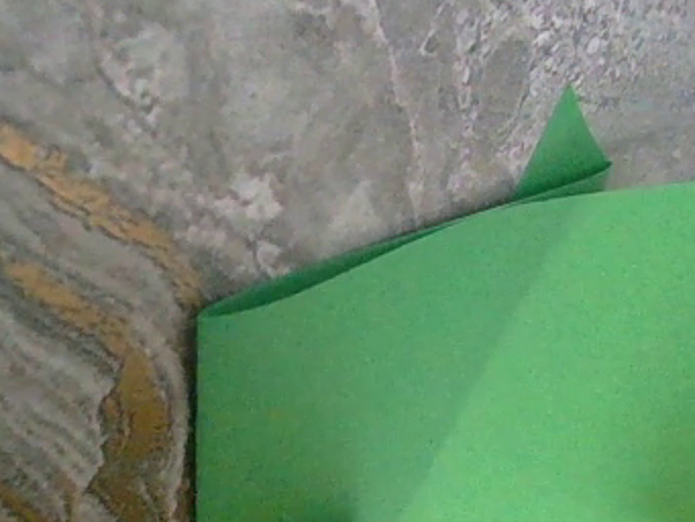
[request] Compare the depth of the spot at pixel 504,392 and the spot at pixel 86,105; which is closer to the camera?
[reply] The spot at pixel 86,105.
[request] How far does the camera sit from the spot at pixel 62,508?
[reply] 6.1 centimetres.
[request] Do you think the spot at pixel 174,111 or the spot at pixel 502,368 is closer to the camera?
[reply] The spot at pixel 174,111.
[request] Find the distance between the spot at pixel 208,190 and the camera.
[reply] 6.4 centimetres.
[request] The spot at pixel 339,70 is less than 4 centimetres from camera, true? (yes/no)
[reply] No.
